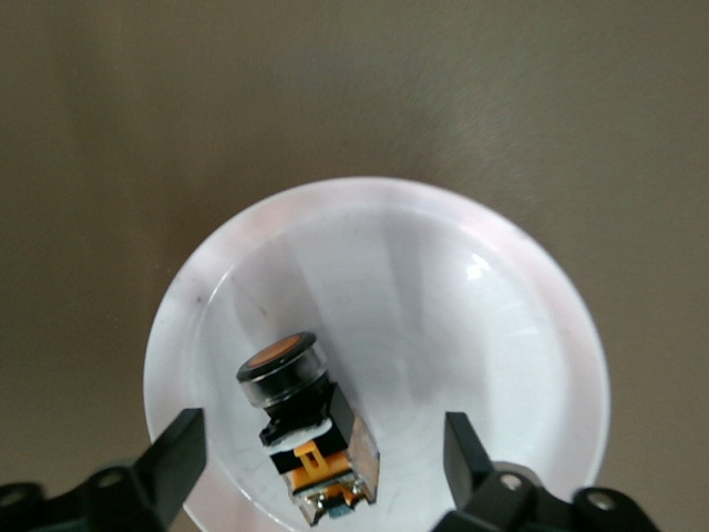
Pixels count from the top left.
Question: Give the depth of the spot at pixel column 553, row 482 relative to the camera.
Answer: about 17.5 centimeters

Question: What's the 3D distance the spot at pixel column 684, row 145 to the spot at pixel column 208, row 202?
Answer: about 18.8 centimeters

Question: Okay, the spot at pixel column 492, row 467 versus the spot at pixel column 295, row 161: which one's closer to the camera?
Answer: the spot at pixel column 492, row 467

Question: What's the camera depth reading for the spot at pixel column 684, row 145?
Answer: about 16.0 centimeters

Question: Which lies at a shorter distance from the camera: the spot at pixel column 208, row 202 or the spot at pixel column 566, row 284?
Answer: the spot at pixel column 566, row 284

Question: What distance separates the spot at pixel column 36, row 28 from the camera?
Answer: about 17.3 centimeters

